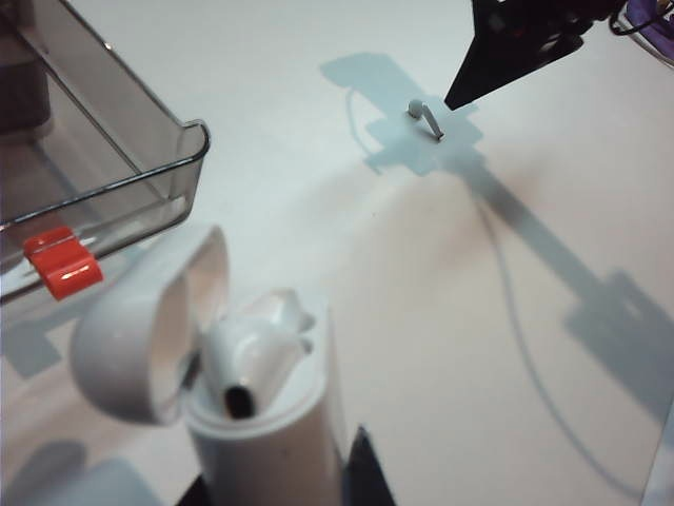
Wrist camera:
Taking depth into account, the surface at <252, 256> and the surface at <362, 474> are 8.0 inches apart.
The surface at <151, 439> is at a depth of 7.9 inches.
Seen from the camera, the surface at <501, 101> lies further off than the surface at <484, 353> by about 8.5 inches.
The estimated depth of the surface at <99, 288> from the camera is 9.1 inches.
